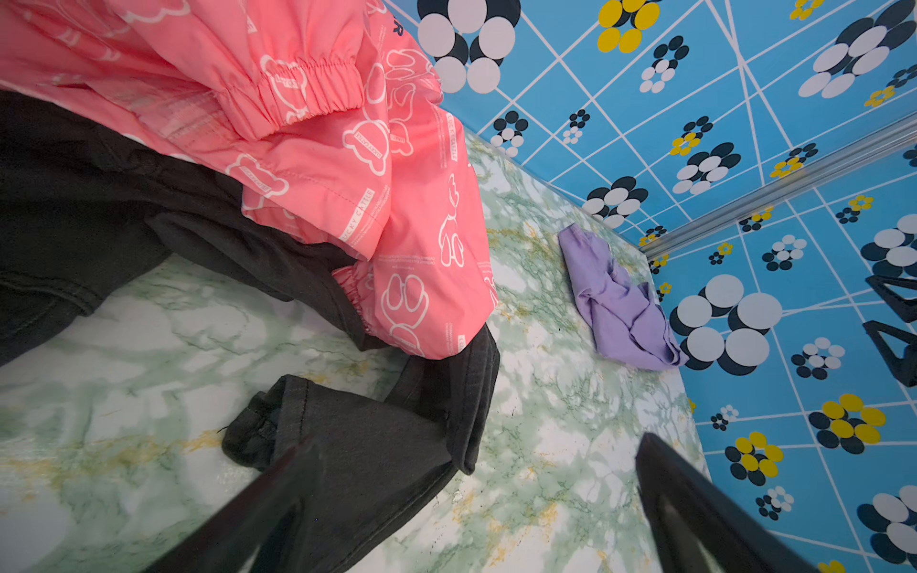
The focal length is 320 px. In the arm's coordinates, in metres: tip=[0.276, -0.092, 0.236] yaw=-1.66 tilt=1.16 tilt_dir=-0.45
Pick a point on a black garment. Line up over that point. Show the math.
Black garment: pixel (103, 204)
Spot straight below the gripper: (285, 474)
Gap right in the image ≈ -0.158 m
Gap up in the image ≈ 0.143 m
Image right, in the arm's axes = (cos(yaw), sin(yaw)) = (cos(-1.66), sin(-1.66)) = (-0.089, -0.996)
Image up, in the arm's axes = (-sin(yaw), cos(yaw)) = (0.996, -0.089)
Move = gap right × image right + gap up × image up = -0.158 × (-0.089, -0.996) + 0.143 × (0.996, -0.089) = (0.156, 0.145) m
Target = tip + move = (0.276, -0.092) + (0.156, 0.145) = (0.432, 0.053) m
Length of the move = √(0.156² + 0.145²) = 0.213 m
Lined up to begin with (within 0.02 m)? 0.213 ≥ 0.02, so no
